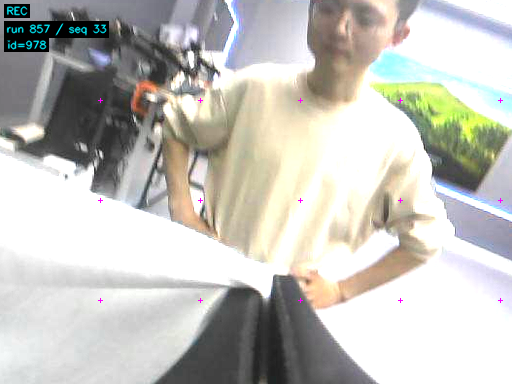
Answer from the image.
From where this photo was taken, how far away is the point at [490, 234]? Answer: About 477.6 centimetres.
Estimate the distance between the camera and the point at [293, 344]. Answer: About 8.6 centimetres.
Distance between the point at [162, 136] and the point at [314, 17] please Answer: About 45.4 centimetres.
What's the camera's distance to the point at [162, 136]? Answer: About 112.6 centimetres.
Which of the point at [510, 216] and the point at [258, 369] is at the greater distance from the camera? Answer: The point at [510, 216].
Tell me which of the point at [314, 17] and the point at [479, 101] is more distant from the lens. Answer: The point at [479, 101].
